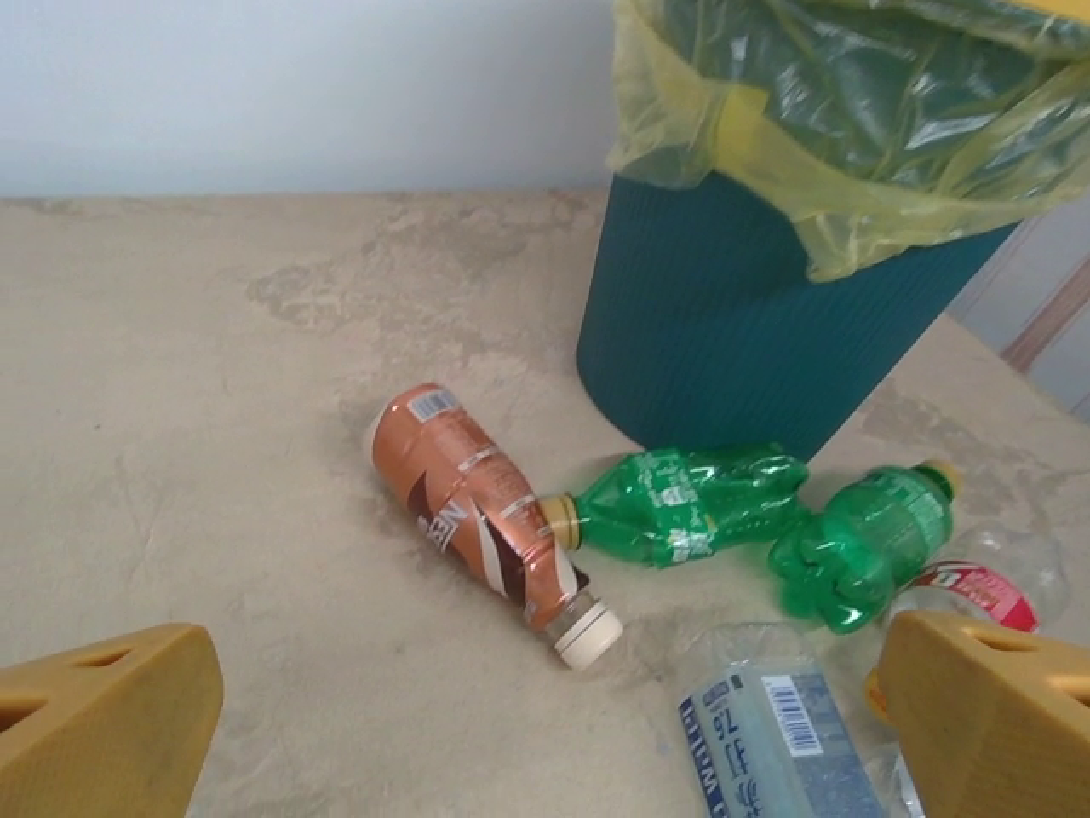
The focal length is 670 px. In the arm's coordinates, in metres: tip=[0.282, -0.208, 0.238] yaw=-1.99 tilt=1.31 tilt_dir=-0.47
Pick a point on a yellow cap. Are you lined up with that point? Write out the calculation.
Yellow cap: at (557, 510)
Spot straight below the gripper: below the picture
Error right in the picture ~ 0.049 m
Error up in the picture ~ 0.186 m
Picture right, in the arm's axes = (cos(yaw), sin(yaw)) = (cos(-1.99), sin(-1.99)) = (-0.407, -0.913)
Picture up, in the arm's axes = (-sin(yaw), cos(yaw)) = (0.913, -0.407)
Move = error right * picture right + error up * picture up = 0.049 * (-0.407, -0.913) + 0.186 * (0.913, -0.407) = (0.150, -0.120) m
New position = tip + move = (0.282, -0.208) + (0.150, -0.120) = (0.432, -0.328) m
Distance to move = sqrt(0.150**2 + (-0.120)**2) = 0.192 m
Lined up (within 0.02 m)? 0.192 >= 0.02, so no
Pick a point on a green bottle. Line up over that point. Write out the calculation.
Green bottle: at (668, 506)
Spot straight below the gripper: below the picture
Error right in the picture ~ 0.109 m
Error up in the picture ~ 0.192 m
Picture right, in the arm's axes = (cos(yaw), sin(yaw)) = (cos(-1.99), sin(-1.99)) = (-0.407, -0.913)
Picture up, in the arm's axes = (-sin(yaw), cos(yaw)) = (0.913, -0.407)
Move = error right * picture right + error up * picture up = 0.109 * (-0.407, -0.913) + 0.192 * (0.913, -0.407) = (0.131, -0.178) m
New position = tip + move = (0.282, -0.208) + (0.131, -0.178) = (0.413, -0.386) m
Distance to move = sqrt(0.131**2 + (-0.178)**2) = 0.221 m
Lined up before moving (within 0.02 m)? 0.221 >= 0.02, so no
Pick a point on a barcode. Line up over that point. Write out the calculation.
Barcode: at (789, 708)
Spot straight below the gripper: below the picture
Error right in the picture ~ 0.142 m
Error up in the picture ~ 0.077 m
Picture right, in the arm's axes = (cos(yaw), sin(yaw)) = (cos(-1.99), sin(-1.99)) = (-0.407, -0.913)
Picture up, in the arm's axes = (-sin(yaw), cos(yaw)) = (0.913, -0.407)
Move = error right * picture right + error up * picture up = 0.142 * (-0.407, -0.913) + 0.077 * (0.913, -0.407) = (0.013, -0.161) m
New position = tip + move = (0.282, -0.208) + (0.013, -0.161) = (0.295, -0.369) m
Distance to move = sqrt(0.013**2 + (-0.161)**2) = 0.162 m
Lined up before moving (within 0.02 m)? 0.162 >= 0.02, so no
